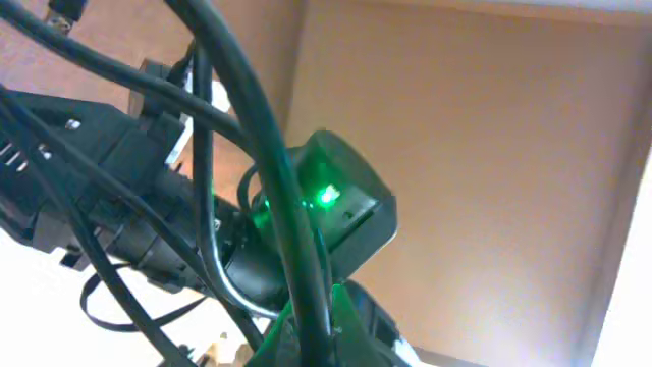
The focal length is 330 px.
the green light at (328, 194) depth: 17.2 centimetres.
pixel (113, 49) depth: 29.7 centimetres.
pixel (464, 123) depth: 72.7 centimetres.
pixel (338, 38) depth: 76.3 centimetres.
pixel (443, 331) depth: 77.2 centimetres.
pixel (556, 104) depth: 70.0 centimetres.
